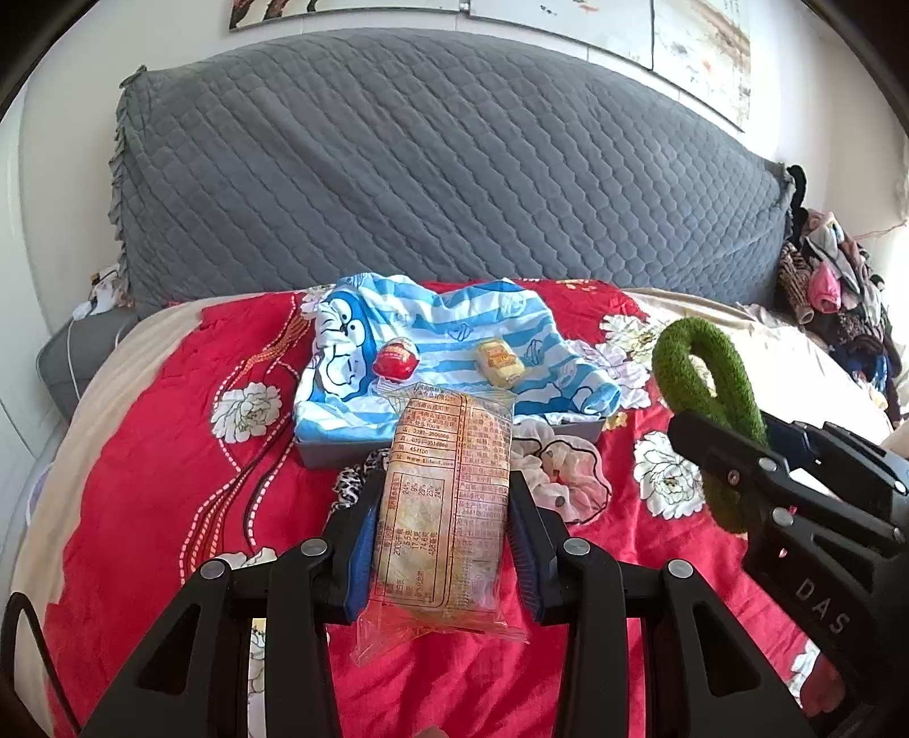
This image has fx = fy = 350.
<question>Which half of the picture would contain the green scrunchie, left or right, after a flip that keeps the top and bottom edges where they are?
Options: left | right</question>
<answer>left</answer>
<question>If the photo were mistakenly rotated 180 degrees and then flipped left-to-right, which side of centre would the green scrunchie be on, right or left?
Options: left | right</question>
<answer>right</answer>
